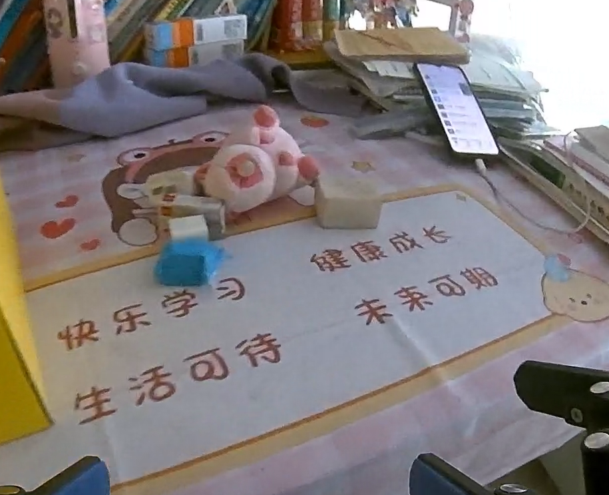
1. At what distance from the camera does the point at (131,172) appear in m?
0.499
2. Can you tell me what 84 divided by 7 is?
It's 12.
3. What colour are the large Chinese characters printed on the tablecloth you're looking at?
The characters are reddish-brown.
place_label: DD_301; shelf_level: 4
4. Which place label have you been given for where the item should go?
The place label is DD_301.
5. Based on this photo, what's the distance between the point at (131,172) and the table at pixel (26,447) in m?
0.330
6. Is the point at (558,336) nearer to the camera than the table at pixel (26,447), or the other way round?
table at pixel (26,447)
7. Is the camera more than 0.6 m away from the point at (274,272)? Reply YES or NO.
NO
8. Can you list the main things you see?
I can see a plush toy, a phone with a cable plugged in, books, stacks of paper, a folded cloth, a few small blocks or packets and a printed tablecloth.
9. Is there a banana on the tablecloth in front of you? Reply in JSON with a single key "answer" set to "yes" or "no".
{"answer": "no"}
